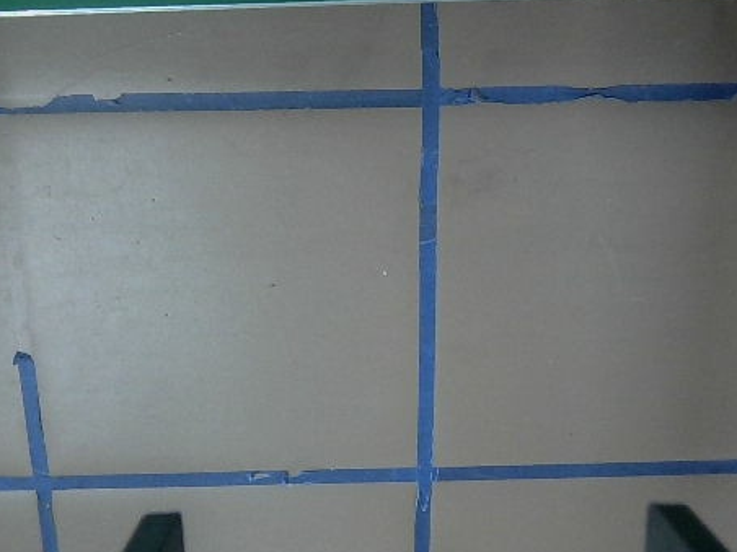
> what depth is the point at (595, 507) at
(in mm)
506 millimeters
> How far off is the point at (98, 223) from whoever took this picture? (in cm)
44.0 centimeters
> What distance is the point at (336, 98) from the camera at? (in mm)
426 millimeters
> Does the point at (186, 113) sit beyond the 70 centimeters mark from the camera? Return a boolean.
false
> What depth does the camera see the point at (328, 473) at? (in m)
0.492 meters
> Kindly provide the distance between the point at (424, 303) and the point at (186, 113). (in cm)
17.9 centimeters
